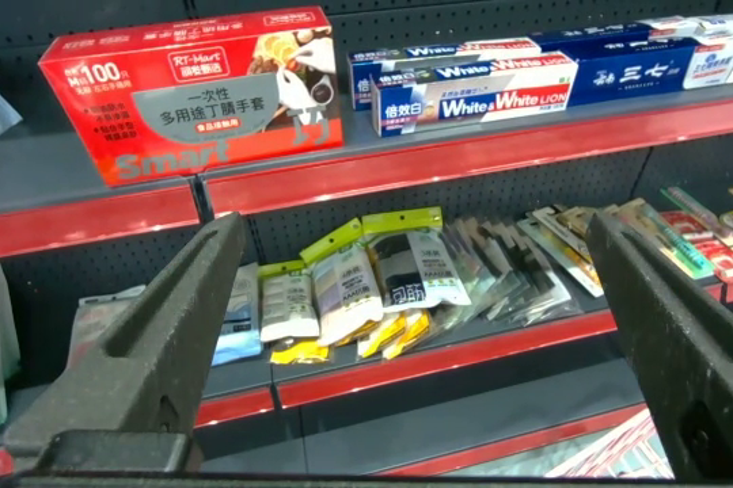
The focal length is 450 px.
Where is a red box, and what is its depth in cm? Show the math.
Pixel: (192, 95)
Edges: (66, 113), (336, 80)
Size in pixels = √((336 − 66)² + (113 − 80)²) = 272 px
Real size ≈ 22.7 cm
Depth = focal length × real size ÷ size in pixels = 450 × 22.7 ÷ 272 = 37.6 cm
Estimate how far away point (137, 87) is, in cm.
37.2
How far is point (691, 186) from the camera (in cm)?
104.5
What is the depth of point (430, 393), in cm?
104.1
